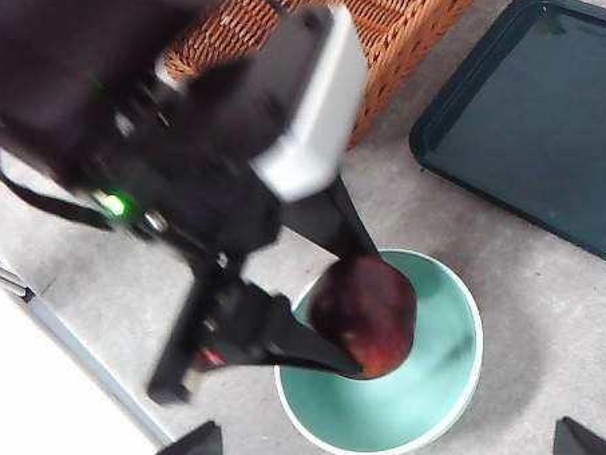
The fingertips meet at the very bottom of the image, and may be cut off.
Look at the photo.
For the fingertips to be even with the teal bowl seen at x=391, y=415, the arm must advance 20.6 cm.
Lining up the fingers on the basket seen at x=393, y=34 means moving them 0.4 cm to the right and 8.8 cm up.
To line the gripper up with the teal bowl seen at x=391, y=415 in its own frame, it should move 0.2 cm to the right and 12.6 cm down.
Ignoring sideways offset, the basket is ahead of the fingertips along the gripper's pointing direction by 34.0 cm.
